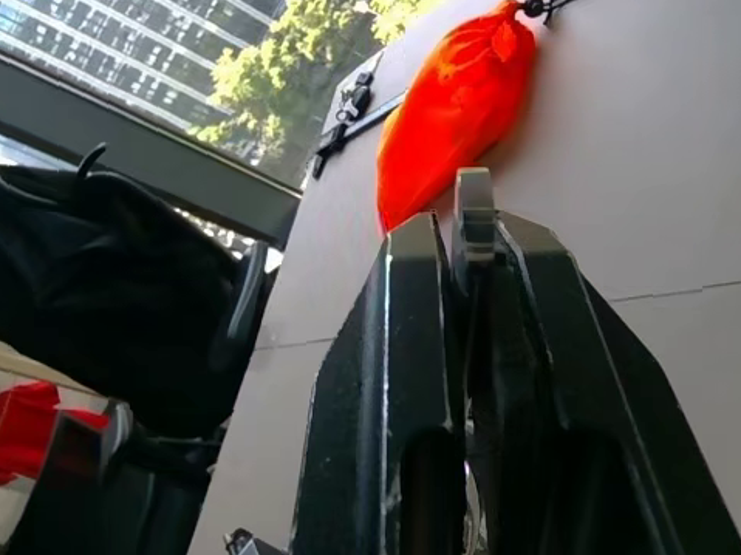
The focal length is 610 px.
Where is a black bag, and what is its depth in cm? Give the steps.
Pixel: (70, 265)
Opposite edges: (59, 370), (159, 199)
Apparent size = sqrt((159 - 59)^2 + (370 - 199)^2) = 198 px
Real size: about 30.3 cm
Depth = focal length * real size / apparent size = 610 * 30.3 / 198 = 93.3 cm
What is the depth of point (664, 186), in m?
0.304
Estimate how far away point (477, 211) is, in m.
0.080
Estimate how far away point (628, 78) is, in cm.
36.6
